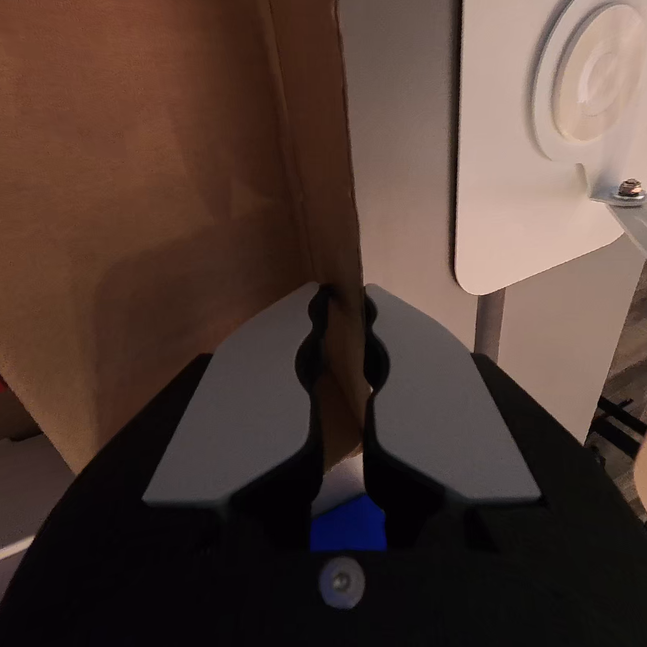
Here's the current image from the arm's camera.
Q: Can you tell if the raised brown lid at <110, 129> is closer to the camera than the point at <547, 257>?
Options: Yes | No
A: Yes
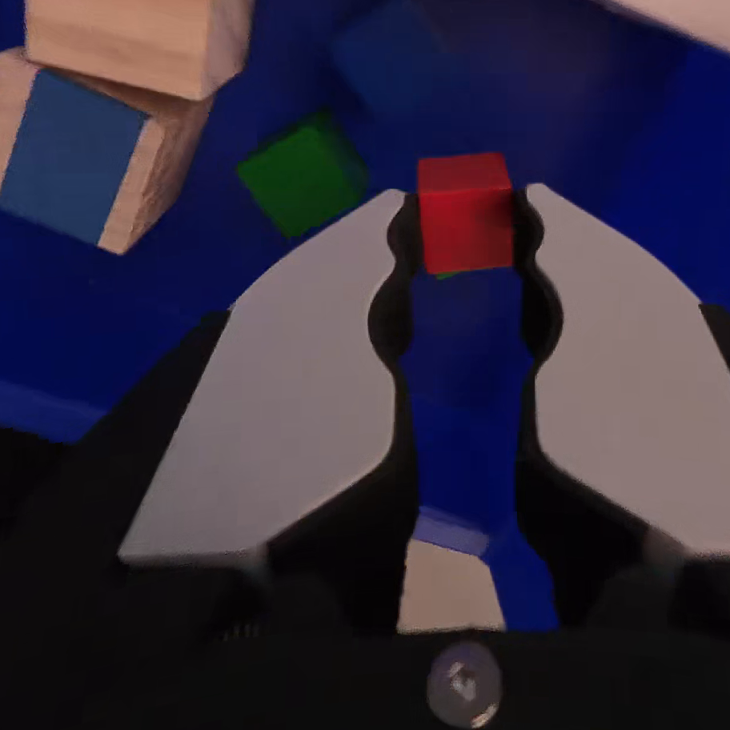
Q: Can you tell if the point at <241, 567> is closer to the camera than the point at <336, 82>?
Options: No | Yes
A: Yes
